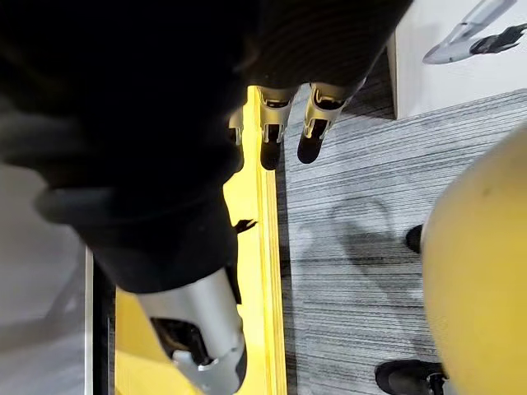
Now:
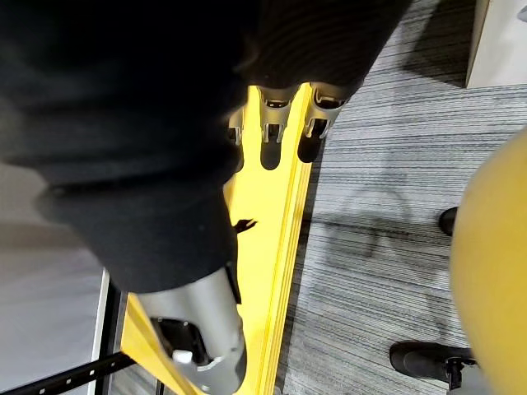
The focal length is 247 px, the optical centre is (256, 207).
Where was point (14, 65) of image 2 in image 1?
on the gripper
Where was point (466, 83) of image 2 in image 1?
[395, 115]
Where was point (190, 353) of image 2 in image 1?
on the gripper
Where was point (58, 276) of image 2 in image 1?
[38, 375]
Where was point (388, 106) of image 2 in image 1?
[333, 145]
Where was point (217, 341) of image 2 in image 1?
on the gripper
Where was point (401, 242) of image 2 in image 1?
[377, 267]
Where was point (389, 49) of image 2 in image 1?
hidden
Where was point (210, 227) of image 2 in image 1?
on the gripper
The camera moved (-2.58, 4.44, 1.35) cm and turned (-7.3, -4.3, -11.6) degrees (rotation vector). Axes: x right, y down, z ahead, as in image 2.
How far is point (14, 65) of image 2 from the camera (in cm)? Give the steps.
Same point in image 1: it moves with the camera, so can't triangulate
Estimated depth ≈ 3.8 cm
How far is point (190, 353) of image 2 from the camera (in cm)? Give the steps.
Same point in image 1: it moves with the camera, so can't triangulate
Estimated depth ≈ 7.9 cm
